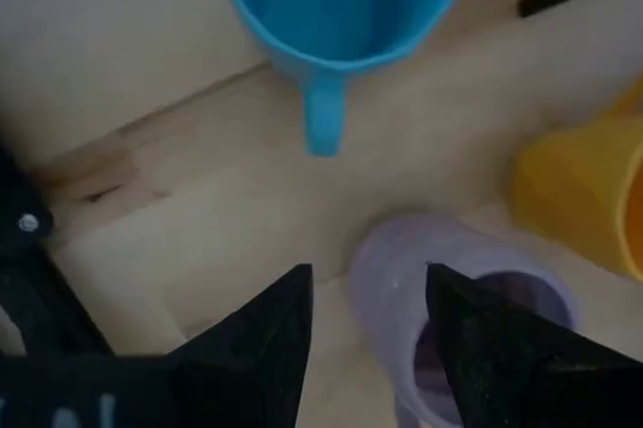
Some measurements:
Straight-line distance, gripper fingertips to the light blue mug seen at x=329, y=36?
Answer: 17.2 cm
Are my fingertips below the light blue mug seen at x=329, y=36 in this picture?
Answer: yes
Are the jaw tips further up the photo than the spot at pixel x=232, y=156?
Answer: no
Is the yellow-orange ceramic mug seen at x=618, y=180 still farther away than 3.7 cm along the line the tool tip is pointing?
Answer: yes
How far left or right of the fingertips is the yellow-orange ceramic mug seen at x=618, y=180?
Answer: right: 11.1 cm
